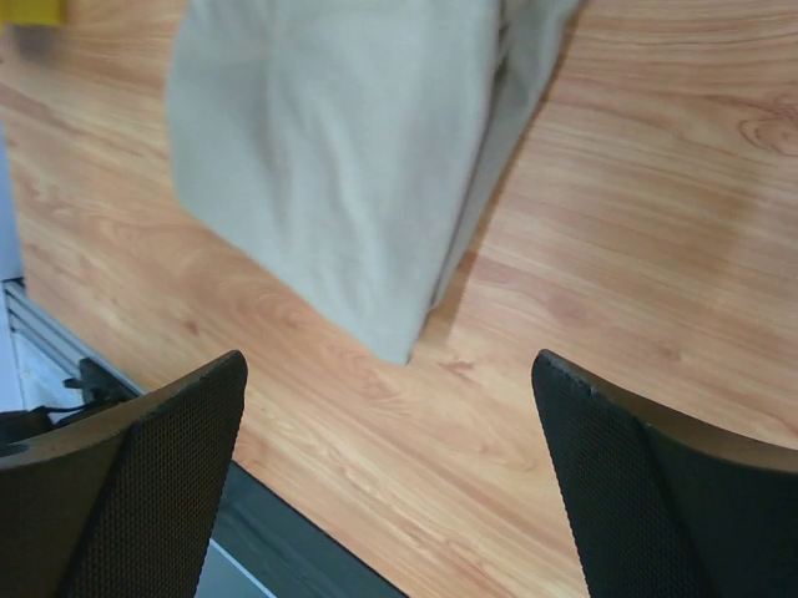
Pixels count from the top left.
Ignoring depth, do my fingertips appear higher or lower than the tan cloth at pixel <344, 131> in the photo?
lower

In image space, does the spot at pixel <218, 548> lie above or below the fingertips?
below

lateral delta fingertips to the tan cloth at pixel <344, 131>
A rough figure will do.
left by 1 inch

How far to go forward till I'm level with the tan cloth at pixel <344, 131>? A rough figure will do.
6 inches

